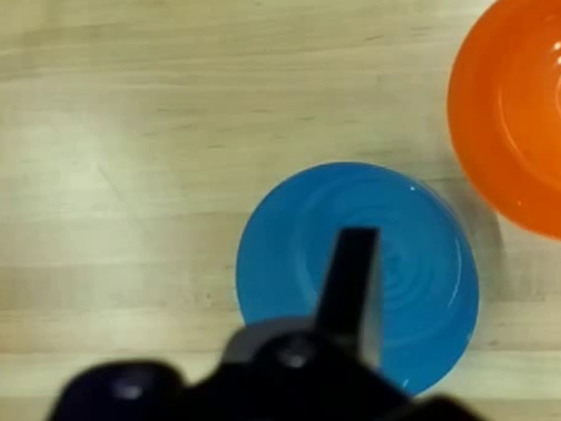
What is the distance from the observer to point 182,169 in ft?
1.642

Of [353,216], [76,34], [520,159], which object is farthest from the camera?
[76,34]

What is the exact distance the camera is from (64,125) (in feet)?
1.707

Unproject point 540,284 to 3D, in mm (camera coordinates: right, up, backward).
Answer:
(131, -38, -443)

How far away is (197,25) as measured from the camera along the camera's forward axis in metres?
0.477

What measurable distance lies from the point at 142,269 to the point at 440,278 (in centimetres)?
17.2

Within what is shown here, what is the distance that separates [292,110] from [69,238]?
0.153 m

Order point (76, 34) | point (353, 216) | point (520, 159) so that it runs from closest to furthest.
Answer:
point (520, 159)
point (353, 216)
point (76, 34)

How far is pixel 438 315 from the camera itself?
0.450 metres

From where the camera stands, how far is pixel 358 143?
46.0 cm

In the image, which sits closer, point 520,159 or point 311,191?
point 520,159

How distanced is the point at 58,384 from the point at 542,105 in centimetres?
32.6

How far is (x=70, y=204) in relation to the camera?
53.1 cm

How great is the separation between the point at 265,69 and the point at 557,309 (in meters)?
0.194

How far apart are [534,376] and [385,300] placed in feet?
0.287

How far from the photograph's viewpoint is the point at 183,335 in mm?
524

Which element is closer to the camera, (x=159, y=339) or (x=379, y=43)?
(x=379, y=43)

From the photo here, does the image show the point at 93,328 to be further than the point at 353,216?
Yes

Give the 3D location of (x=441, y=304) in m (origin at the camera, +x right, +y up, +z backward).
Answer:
(0.081, -0.047, -0.447)

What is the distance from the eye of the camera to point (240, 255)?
0.491m

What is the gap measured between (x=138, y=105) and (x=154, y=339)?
5.20 inches

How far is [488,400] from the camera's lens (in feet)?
1.540

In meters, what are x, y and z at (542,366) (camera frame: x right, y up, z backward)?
(0.135, -0.082, -0.454)
